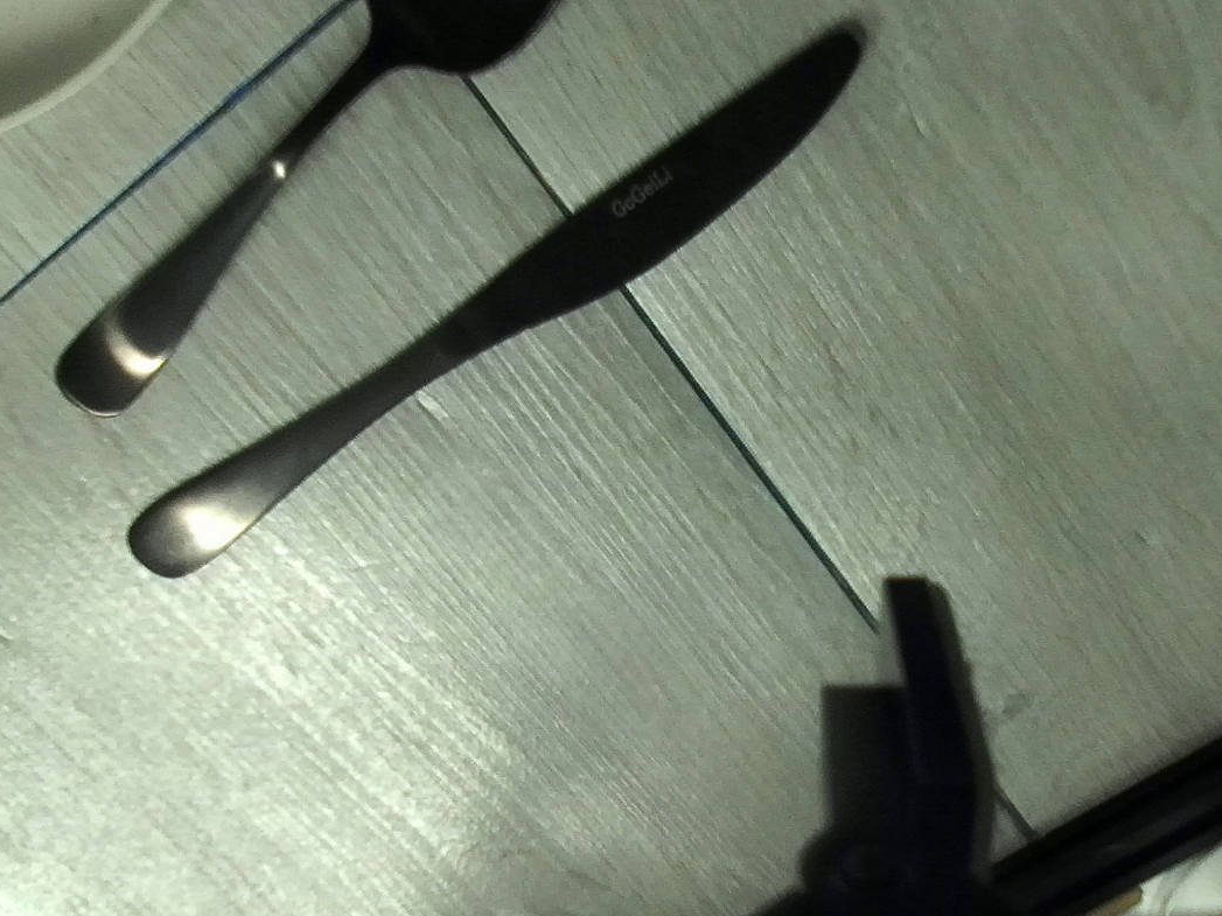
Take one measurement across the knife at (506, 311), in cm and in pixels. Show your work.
Physical size: about 23.9 cm
Opposite edges: (144, 564), (852, 71)
Size in the image = sqrt((852 - 144)^2 + (564 - 71)^2) = 863 px
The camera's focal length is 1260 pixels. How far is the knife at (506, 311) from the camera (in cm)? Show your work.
Distance from the camera = focal length * physical size / size in the image = 1260 * 23.9 / 863 = 34.9 cm
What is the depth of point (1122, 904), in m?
0.411
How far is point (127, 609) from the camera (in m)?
0.368
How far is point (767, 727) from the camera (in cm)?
38.8
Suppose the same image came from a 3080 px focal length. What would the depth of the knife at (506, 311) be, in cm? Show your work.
Distance from the camera = focal length * physical size / size in the image = 3080 * 23.9 / 863 = 85.3 cm
